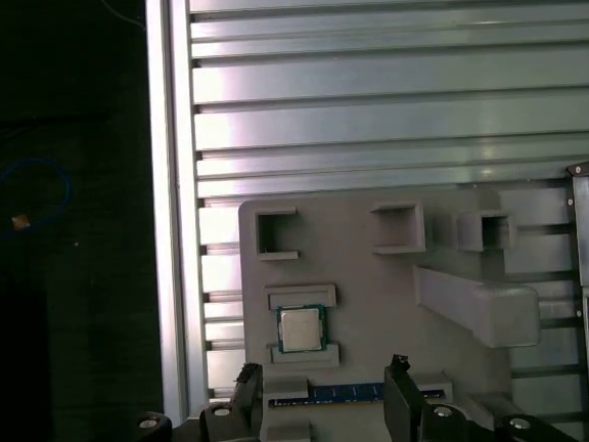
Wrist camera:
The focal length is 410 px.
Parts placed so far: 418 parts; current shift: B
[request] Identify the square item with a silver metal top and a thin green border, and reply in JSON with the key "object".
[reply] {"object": "cpu"}
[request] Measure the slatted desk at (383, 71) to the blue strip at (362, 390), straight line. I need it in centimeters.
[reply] 26.6
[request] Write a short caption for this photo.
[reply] Computer parts in a grey fixture on a ridged metal table
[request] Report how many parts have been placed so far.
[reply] 418 parts
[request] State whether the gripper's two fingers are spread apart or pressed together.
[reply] Spread apart
